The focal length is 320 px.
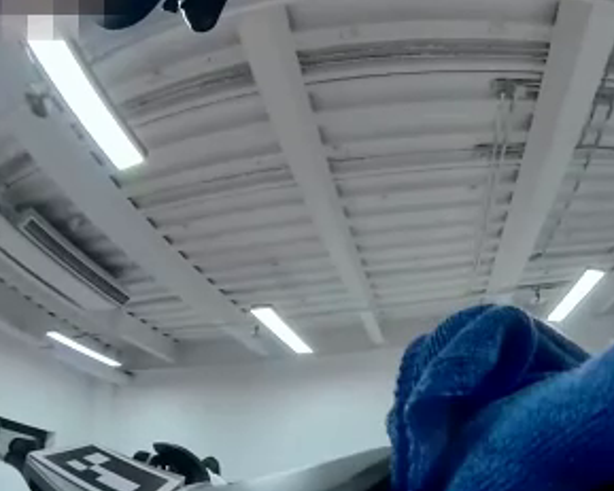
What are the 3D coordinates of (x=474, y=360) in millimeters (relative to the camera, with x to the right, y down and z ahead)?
(42, 30, 72)

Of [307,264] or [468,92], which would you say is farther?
[307,264]

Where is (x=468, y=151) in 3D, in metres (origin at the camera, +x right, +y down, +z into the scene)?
(1.045, -0.676, 1.981)

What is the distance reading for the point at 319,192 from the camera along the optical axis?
86.48 inches

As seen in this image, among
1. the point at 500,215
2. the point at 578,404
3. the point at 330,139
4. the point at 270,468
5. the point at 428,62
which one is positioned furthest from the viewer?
the point at 270,468

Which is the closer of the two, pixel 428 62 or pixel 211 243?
pixel 428 62

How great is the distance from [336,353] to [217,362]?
1.753 meters

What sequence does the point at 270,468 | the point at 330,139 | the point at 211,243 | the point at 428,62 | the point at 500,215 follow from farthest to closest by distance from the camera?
the point at 270,468 > the point at 211,243 > the point at 500,215 > the point at 330,139 > the point at 428,62

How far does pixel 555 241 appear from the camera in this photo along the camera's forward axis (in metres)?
2.500

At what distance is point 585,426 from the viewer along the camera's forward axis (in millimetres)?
43

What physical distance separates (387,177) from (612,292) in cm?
326.0

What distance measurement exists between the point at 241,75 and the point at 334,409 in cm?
350.5

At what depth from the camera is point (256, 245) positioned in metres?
3.145

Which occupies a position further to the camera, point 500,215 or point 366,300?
point 366,300

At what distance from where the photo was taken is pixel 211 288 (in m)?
3.791

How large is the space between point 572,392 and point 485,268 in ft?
11.372

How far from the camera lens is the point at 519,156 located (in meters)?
1.902

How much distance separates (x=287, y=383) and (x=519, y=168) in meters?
3.658

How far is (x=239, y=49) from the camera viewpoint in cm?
176.4

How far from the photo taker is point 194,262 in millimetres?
3464

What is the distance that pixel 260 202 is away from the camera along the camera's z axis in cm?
269.7

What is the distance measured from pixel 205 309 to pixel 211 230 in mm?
1180

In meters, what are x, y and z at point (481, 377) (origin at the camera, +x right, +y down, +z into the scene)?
(0.043, 0.035, 0.070)
